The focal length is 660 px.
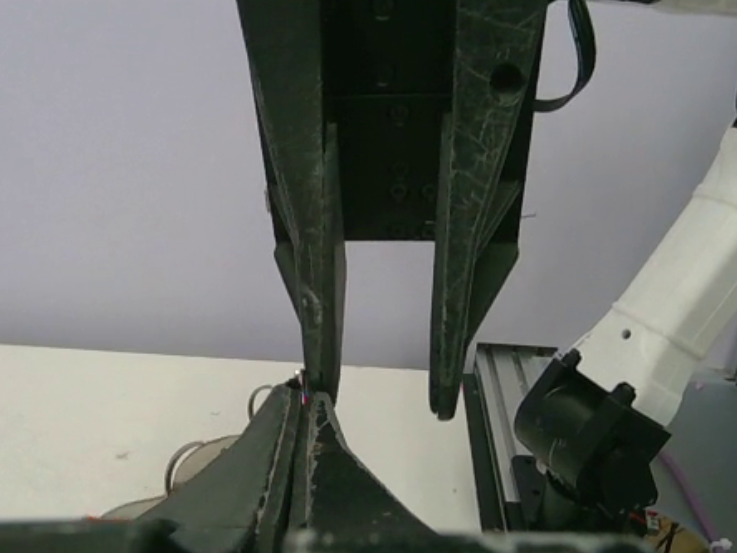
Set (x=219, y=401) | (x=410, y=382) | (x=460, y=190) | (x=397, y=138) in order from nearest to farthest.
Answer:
1. (x=460, y=190)
2. (x=397, y=138)
3. (x=219, y=401)
4. (x=410, y=382)

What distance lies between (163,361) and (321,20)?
2.047 feet

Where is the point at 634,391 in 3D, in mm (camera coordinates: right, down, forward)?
(164, 71, 409)

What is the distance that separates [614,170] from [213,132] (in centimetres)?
41.4

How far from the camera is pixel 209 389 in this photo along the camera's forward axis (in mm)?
674

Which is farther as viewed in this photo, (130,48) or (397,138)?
(130,48)

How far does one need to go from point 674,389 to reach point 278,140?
35.1 cm

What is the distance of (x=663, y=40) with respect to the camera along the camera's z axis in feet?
2.089

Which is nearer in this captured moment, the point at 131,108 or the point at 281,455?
the point at 281,455

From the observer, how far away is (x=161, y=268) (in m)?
0.752

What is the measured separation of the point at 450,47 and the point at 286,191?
0.191 ft

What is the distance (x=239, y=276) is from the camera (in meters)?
0.752

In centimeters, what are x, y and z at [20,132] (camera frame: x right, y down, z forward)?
(-37.7, -15.7, 69.4)

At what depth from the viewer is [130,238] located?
0.738 m

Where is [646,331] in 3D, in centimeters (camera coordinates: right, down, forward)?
(17.3, 3.5, 41.8)

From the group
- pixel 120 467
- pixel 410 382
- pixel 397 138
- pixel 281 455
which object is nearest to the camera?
pixel 281 455

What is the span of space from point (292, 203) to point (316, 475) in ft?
0.271

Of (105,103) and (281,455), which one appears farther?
(105,103)

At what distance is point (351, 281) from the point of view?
0.753 meters

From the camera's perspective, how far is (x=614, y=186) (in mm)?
694

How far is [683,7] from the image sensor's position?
308mm

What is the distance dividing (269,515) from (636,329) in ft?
1.282

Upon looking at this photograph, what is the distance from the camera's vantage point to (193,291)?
76.2 cm
